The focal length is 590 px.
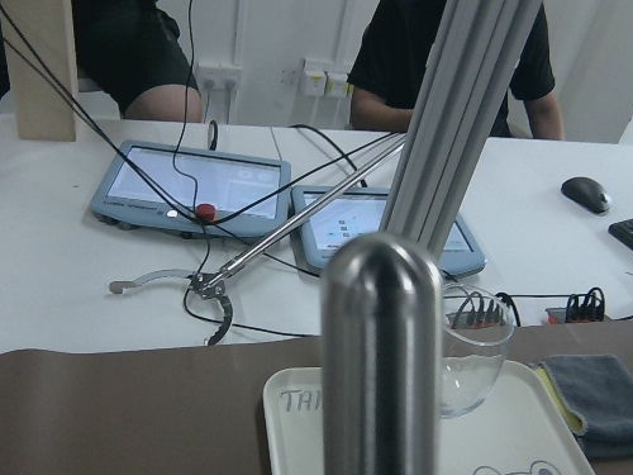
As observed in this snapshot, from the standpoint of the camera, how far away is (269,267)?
0.888m

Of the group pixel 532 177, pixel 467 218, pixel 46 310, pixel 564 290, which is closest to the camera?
pixel 46 310

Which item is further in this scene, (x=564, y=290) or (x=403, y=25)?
(x=403, y=25)

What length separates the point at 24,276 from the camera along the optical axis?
0.788 meters

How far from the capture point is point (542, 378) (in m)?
0.642

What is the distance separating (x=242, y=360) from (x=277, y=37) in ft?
6.662

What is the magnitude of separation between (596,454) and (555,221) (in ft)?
2.127

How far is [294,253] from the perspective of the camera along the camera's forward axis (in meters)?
0.922

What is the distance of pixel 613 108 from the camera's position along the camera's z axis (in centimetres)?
224.8

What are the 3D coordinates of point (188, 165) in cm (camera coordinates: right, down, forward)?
(-22.1, -12.4, 103.0)

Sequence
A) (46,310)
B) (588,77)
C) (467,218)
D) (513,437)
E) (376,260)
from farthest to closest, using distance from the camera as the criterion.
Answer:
(588,77), (467,218), (46,310), (513,437), (376,260)

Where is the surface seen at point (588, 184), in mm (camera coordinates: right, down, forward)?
(567, -111, 1220)

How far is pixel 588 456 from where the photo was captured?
1.866ft

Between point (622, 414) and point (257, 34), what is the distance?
6.916ft

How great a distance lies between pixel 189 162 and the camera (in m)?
1.038

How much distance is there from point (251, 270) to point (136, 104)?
56.0 centimetres

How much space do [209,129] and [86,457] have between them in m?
0.799

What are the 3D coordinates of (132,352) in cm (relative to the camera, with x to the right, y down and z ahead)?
(-18.2, 11.4, 58.3)

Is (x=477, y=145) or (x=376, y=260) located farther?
(x=477, y=145)

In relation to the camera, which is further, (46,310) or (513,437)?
(46,310)

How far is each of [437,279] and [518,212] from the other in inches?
43.66

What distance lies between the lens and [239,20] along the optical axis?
233.3cm

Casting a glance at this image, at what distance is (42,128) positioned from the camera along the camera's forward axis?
1025 millimetres
